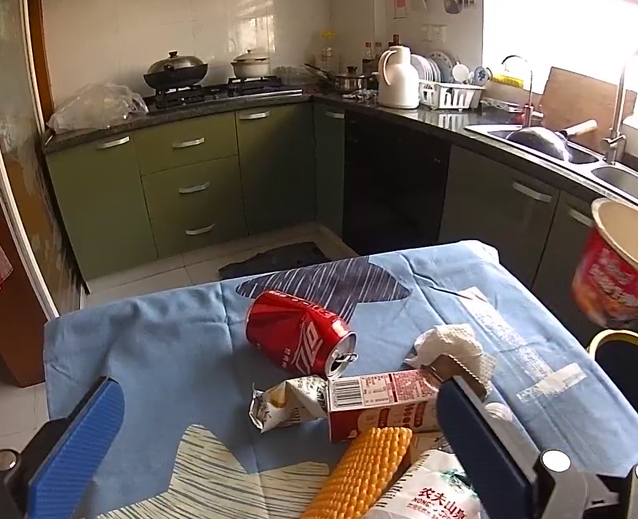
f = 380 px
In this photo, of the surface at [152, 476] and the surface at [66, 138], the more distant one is the surface at [66, 138].
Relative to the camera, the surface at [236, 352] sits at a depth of 42 centimetres.
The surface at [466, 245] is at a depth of 59 centimetres.
